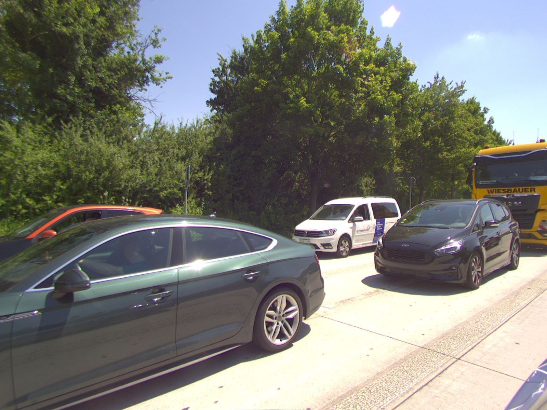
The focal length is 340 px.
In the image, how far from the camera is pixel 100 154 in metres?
11.7

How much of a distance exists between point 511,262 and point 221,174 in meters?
11.2

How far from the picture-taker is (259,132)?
17534 mm

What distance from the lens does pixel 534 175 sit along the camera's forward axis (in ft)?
35.7

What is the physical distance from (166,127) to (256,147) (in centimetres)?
497

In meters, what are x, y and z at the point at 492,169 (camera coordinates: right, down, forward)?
(8.66, -1.33, 13.41)

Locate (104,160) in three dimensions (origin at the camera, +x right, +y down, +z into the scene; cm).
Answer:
(-565, -144, 1132)

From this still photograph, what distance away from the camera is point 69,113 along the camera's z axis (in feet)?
41.9

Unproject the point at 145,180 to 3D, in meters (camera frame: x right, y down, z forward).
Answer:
(-4.82, -0.90, 12.80)

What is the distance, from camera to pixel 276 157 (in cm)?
2036

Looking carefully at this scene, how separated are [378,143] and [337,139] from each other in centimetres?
314

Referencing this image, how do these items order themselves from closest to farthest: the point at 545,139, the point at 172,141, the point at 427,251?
the point at 427,251, the point at 545,139, the point at 172,141

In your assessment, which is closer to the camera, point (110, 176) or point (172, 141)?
point (110, 176)

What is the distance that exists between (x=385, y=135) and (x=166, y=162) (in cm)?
933

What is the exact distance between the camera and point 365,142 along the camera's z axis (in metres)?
16.6

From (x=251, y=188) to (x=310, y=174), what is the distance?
3.78m

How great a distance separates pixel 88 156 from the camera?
1112cm

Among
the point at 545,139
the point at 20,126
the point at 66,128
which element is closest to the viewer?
the point at 545,139

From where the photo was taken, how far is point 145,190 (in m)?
13.1

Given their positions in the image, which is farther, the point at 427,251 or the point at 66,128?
the point at 66,128

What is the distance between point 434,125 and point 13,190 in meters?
24.0

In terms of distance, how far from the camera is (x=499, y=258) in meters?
8.35

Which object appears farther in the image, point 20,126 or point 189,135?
point 189,135
